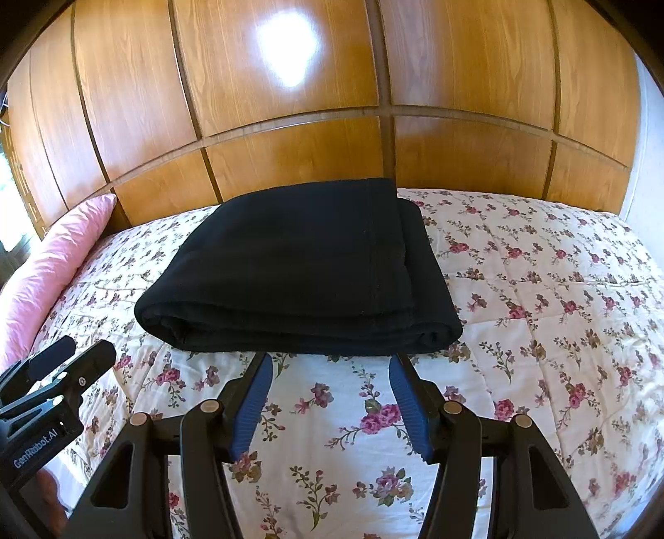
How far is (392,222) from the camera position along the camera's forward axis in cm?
24.0

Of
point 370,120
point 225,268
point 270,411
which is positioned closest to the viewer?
point 270,411

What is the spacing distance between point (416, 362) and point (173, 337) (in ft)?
0.751

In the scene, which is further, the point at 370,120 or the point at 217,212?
the point at 370,120

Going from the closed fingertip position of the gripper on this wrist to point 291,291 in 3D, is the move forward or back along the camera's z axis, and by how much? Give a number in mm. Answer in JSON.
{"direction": "forward", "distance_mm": 60}

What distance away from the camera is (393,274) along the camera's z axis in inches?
7.46

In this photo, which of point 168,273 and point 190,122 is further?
point 190,122

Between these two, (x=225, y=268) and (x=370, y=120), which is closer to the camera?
(x=225, y=268)

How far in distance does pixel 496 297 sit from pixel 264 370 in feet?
0.812

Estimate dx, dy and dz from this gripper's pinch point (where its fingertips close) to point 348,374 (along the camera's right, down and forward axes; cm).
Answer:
(1.4, 3.4, 6.8)

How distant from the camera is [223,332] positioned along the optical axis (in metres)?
0.213

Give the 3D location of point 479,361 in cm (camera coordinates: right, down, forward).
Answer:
(12.7, 6.4, 18.5)

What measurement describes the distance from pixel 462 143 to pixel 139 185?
786 mm

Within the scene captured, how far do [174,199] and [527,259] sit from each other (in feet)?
2.452

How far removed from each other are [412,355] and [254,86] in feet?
1.674

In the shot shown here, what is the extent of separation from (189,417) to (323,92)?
19.43 inches

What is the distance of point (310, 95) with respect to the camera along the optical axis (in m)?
0.368

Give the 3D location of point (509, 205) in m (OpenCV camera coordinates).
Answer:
(0.330, -0.149, 0.368)

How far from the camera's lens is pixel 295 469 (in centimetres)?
14.2

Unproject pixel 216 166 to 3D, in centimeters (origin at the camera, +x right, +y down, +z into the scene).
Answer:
(-25.2, -26.8, 48.1)

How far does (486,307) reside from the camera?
0.227 metres

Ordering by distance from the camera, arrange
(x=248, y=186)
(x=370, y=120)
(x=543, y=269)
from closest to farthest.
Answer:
(x=543, y=269), (x=370, y=120), (x=248, y=186)

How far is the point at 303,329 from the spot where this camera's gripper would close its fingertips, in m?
0.059

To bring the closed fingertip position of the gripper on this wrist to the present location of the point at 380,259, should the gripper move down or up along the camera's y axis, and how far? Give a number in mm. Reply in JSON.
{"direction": "up", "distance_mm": 58}

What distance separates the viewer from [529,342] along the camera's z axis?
0.187 meters

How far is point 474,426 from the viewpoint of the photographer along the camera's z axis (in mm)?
61

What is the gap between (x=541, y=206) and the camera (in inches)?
14.37
